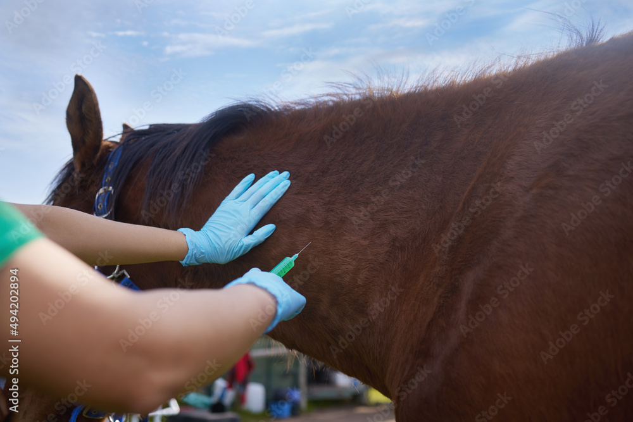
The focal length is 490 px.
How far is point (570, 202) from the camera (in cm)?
52.3
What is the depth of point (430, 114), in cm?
68.0
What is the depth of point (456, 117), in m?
0.66
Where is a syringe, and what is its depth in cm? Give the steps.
Location: (287, 264)
Endpoints: (273, 273), (311, 242)
Size in the image = √((311 − 273)² + (273 − 242)²) = 49 px
True size ≈ 6.8 cm
Depth = focal length × true size / size in the image = 490 × 6.8 / 49 = 68.0 cm
